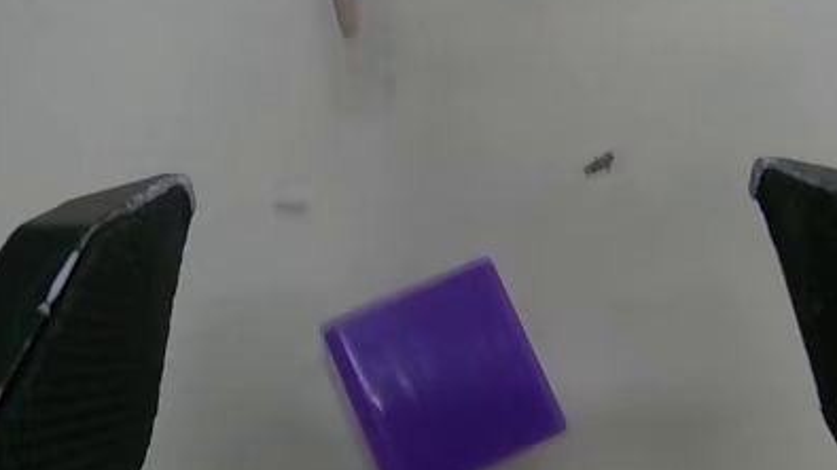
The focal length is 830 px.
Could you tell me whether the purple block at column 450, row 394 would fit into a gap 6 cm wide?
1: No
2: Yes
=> 2: Yes
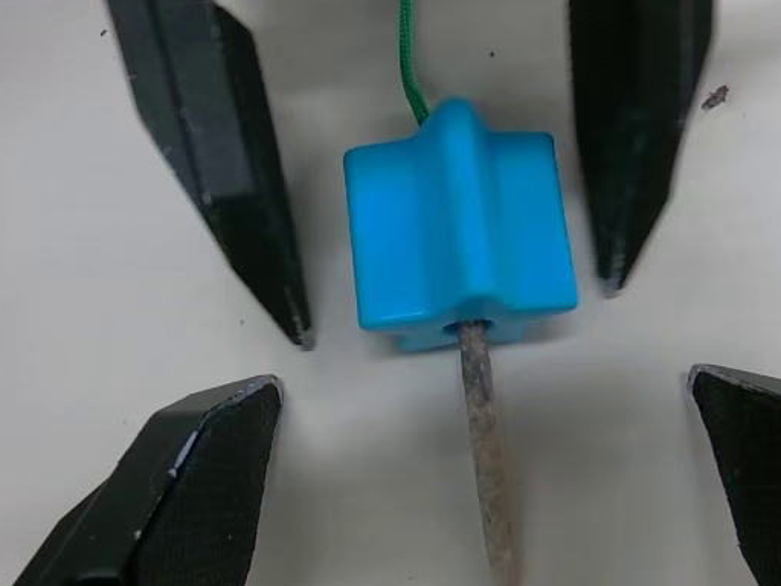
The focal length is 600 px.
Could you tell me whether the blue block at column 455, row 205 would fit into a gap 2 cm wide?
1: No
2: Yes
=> 1: No
